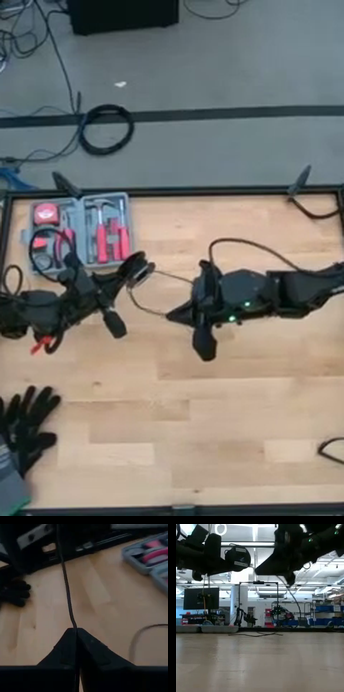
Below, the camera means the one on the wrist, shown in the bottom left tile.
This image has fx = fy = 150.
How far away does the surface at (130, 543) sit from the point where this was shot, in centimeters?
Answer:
48.7
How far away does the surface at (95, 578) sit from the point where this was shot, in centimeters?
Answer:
40.0
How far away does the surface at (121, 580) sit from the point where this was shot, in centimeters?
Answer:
37.9
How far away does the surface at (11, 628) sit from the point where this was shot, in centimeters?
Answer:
32.9
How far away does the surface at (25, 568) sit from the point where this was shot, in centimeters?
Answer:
14.3
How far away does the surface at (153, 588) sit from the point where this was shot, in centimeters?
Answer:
34.3
